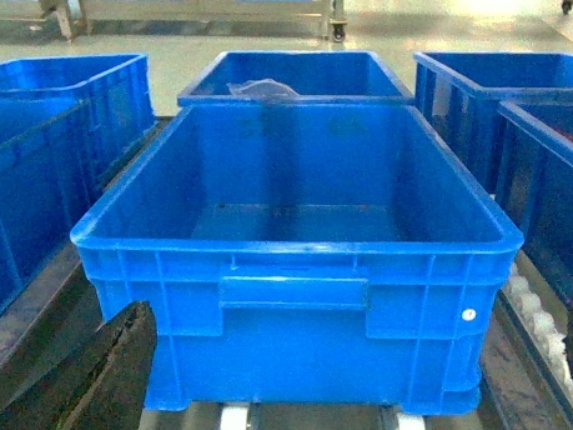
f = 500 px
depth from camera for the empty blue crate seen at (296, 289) Close to 338 mm.
